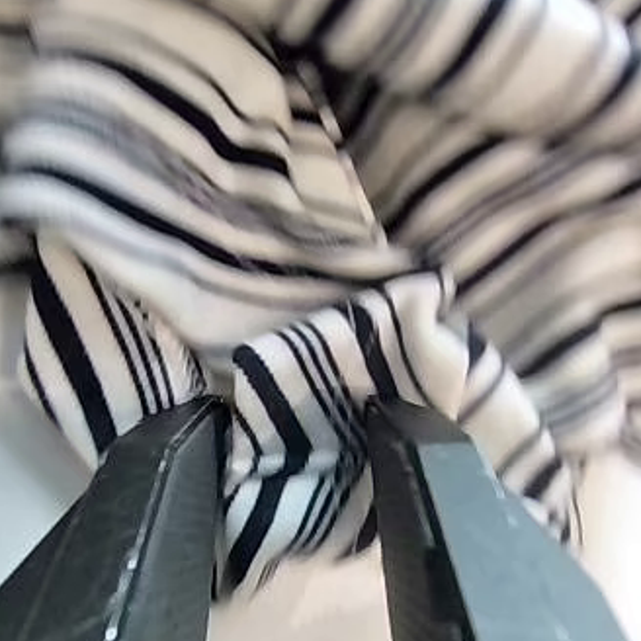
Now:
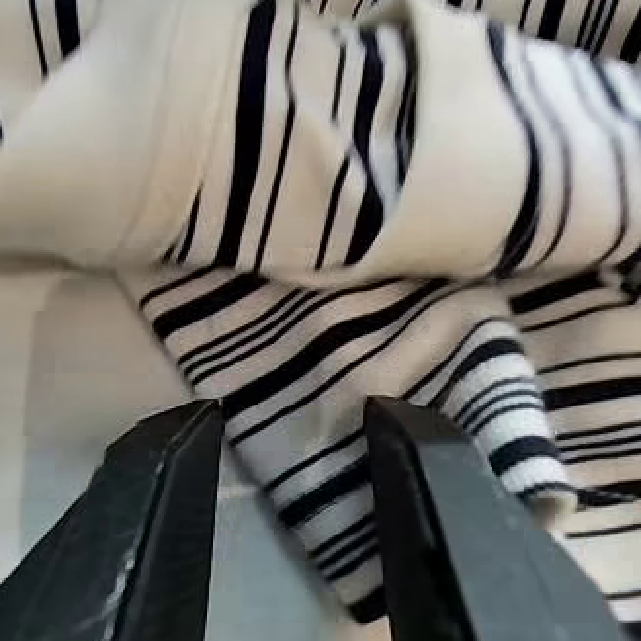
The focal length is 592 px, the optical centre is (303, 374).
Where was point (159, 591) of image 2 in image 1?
on the gripper
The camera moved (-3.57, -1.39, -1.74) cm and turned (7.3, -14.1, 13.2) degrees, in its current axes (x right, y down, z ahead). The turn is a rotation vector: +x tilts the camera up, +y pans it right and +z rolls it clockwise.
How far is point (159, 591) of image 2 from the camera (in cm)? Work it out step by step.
Same point in image 1: it moves with the camera, so can't triangulate
Depth ≈ 6.3 cm
